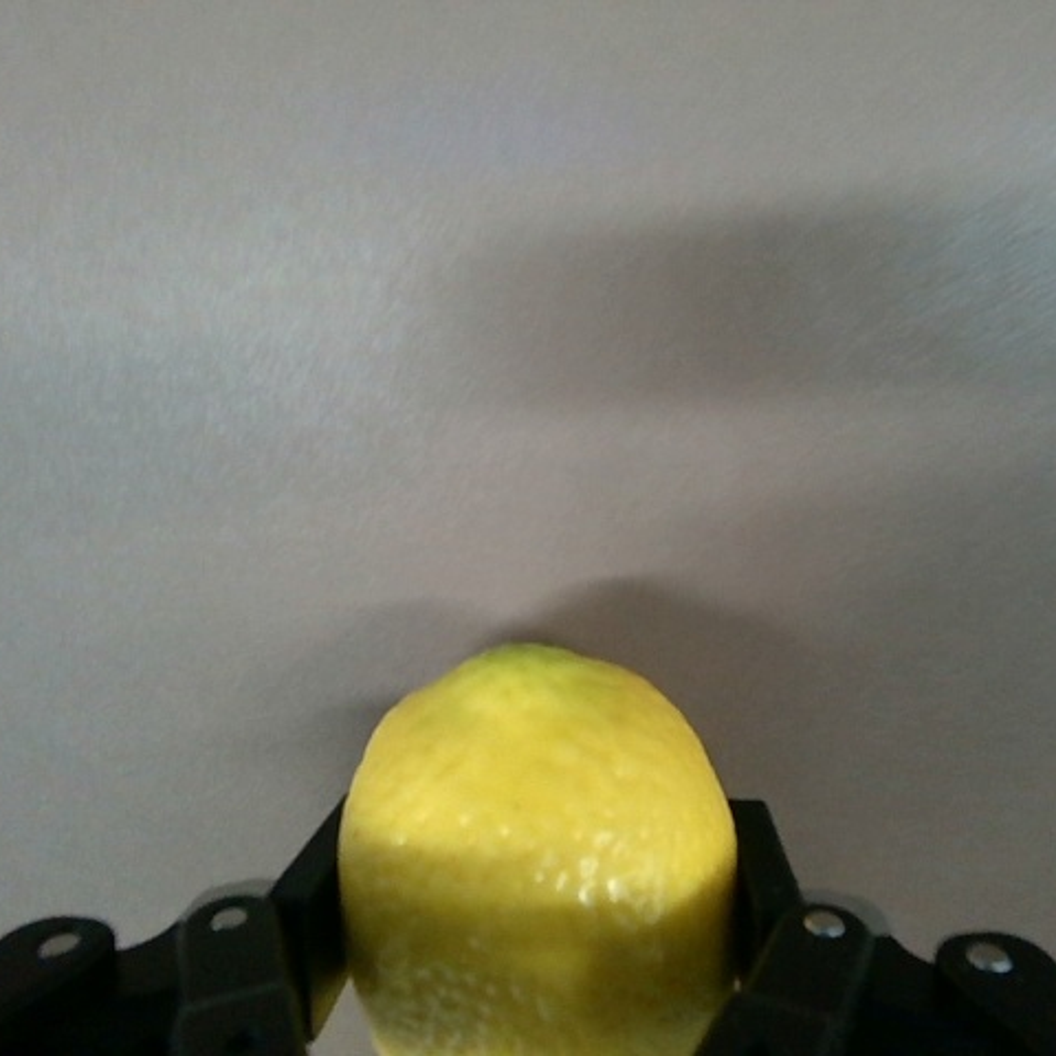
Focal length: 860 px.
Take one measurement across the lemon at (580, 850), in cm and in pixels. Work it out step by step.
Actual size ≈ 5.8 cm
Edges: (339, 850), (735, 850)
Size in the image = 735 − 339 = 396 px
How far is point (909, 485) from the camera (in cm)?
15.8
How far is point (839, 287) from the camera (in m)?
0.149
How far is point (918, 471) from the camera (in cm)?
15.7
